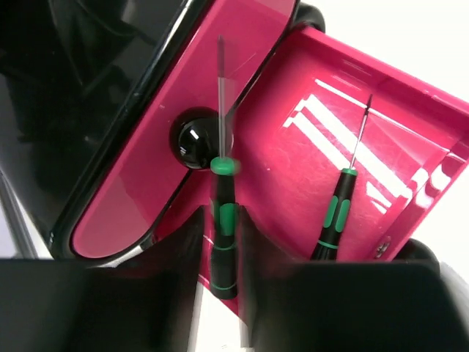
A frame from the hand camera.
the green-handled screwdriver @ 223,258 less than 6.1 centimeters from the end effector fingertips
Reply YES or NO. YES
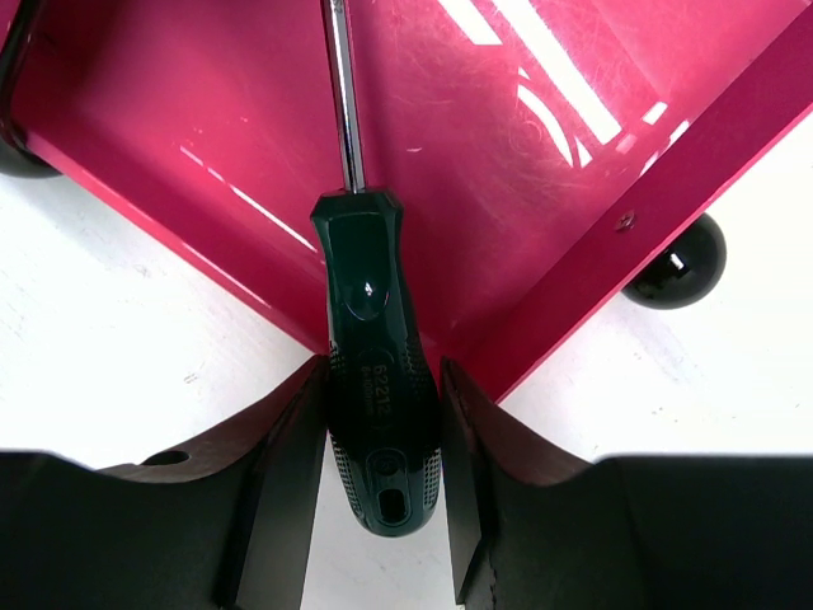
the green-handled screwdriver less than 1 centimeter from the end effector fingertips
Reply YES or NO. NO
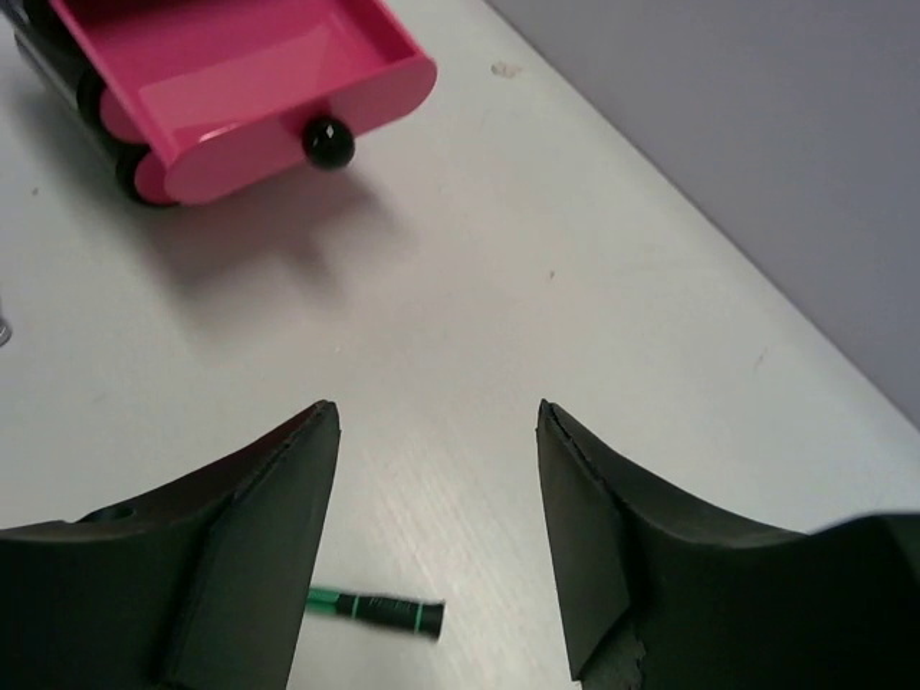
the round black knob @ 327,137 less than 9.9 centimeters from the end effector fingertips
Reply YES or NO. NO
